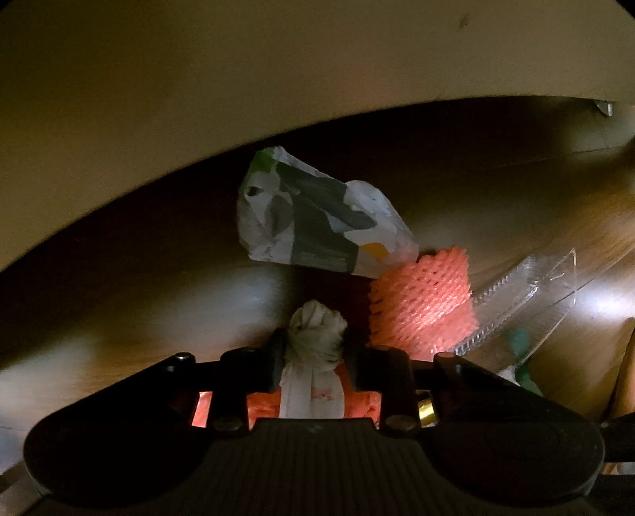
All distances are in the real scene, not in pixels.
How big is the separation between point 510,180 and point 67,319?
0.409 meters

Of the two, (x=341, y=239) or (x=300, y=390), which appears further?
(x=341, y=239)

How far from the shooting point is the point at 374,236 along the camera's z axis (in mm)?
166

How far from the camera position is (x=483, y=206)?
21.1cm

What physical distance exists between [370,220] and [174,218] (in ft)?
0.451

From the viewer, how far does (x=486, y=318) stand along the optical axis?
0.212 m

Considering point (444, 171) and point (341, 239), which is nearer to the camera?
point (341, 239)

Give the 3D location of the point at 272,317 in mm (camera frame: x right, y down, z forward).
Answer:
(-30, 36, 204)

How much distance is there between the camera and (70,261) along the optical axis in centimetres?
19.2

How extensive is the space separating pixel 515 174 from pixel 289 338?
0.769ft

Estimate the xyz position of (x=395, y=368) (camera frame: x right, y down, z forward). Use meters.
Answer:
(0.026, 0.033, 0.088)

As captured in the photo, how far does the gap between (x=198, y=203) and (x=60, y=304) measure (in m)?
0.163

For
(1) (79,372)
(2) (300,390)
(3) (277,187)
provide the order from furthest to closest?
(1) (79,372) → (3) (277,187) → (2) (300,390)

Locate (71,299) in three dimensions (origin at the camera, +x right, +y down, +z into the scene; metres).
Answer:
(-0.211, 0.029, 0.192)

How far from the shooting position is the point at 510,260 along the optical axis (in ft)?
0.701

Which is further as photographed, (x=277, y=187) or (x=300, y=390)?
(x=277, y=187)

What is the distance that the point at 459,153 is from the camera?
209 mm

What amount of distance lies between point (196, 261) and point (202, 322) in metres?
0.044

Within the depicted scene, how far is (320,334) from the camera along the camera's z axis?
138mm

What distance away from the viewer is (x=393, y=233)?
0.166 meters

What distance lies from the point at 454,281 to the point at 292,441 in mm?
172

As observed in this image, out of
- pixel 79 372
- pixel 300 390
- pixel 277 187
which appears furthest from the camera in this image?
pixel 79 372

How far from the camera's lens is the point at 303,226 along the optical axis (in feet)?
0.578
